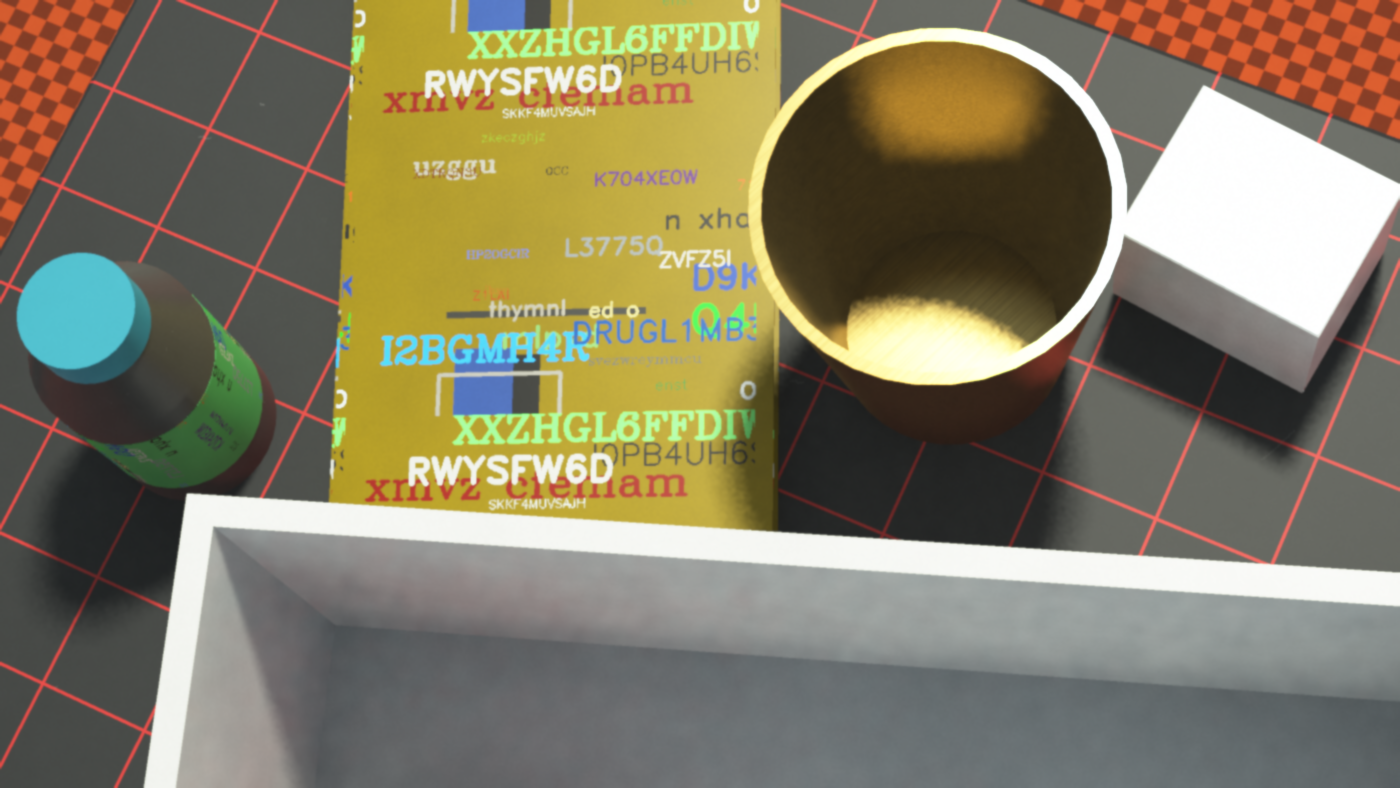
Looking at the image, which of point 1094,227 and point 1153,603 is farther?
point 1094,227

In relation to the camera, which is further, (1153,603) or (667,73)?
(667,73)

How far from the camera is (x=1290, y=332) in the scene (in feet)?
2.36

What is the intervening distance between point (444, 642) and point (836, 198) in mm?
160

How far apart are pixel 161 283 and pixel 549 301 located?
109mm

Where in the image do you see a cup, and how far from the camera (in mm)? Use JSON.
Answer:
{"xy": [939, 226], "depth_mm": 778}

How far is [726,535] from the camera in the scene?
0.65 meters

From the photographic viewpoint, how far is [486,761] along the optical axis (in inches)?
29.80

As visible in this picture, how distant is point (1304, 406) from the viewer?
2.492 feet

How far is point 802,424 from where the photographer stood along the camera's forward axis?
0.78 m

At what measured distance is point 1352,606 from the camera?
0.63 meters

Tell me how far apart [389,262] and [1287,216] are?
0.24 meters

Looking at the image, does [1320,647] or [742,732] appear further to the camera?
[742,732]

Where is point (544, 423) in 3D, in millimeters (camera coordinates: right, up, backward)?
(-42, -8, -768)

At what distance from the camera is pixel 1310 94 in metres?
1.65

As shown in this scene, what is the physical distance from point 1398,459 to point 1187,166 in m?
0.10

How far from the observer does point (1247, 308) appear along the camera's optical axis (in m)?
0.72

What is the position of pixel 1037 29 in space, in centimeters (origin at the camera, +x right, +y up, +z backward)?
(9.5, 10.2, -79.8)
